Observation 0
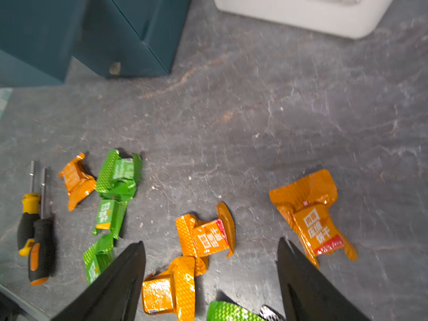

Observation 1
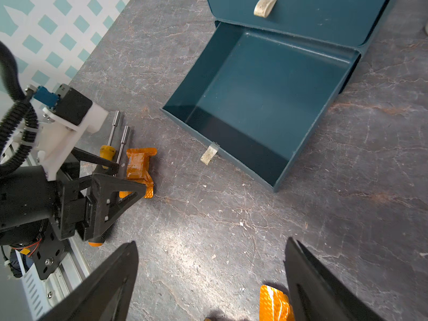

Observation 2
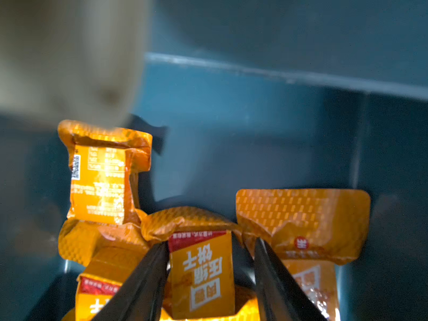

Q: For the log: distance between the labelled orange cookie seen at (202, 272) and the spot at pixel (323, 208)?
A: 7.4 cm
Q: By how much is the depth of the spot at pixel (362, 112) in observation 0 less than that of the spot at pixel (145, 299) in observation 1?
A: 3.4 cm
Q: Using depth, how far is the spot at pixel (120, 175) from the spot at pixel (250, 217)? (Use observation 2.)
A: 8.0 cm
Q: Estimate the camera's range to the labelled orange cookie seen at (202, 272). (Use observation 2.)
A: 9.3 cm
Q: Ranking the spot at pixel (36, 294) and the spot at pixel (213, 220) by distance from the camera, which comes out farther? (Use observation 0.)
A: the spot at pixel (36, 294)
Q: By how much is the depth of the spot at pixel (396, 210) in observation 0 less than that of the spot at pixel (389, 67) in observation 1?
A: 4.3 cm
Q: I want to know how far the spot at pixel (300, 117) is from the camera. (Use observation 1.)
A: 25.2 cm
